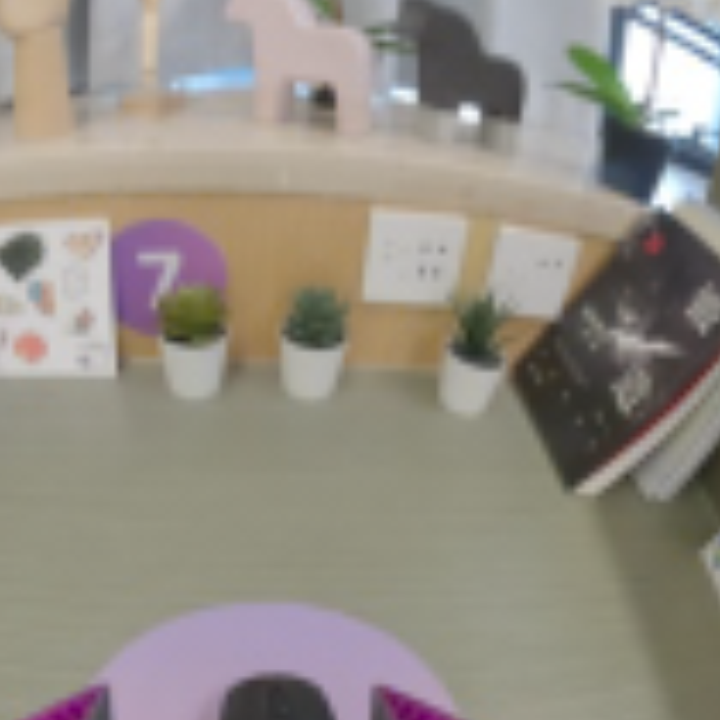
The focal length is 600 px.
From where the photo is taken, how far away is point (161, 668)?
0.303 m

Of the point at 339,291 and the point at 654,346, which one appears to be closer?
the point at 654,346

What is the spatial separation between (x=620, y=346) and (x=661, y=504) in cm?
15.2

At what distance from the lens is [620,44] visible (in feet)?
3.203

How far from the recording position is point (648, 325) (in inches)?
19.37

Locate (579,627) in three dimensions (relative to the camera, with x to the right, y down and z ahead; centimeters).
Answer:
(16.8, 18.1, 38.4)

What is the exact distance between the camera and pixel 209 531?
402 millimetres

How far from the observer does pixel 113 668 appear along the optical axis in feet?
0.967

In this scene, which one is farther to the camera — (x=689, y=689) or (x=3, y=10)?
(x=3, y=10)

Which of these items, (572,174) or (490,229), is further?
(572,174)

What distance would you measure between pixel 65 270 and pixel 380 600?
383 mm

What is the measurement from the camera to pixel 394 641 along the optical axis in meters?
0.348

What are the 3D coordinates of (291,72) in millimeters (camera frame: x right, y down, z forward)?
(-50, -272, 514)

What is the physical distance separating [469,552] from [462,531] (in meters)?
0.020

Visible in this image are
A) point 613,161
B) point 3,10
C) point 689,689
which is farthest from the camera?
point 613,161

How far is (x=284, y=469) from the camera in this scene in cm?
46.7

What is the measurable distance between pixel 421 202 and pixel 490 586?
12.60 inches

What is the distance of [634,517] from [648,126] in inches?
15.43

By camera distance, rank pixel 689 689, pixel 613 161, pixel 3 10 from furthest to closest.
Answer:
pixel 613 161, pixel 3 10, pixel 689 689

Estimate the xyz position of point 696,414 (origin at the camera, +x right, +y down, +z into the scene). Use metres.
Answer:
(0.301, 0.033, 0.467)

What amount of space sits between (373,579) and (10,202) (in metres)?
0.433

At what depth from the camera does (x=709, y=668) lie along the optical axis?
0.363 m

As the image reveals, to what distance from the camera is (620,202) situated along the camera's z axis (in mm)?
546
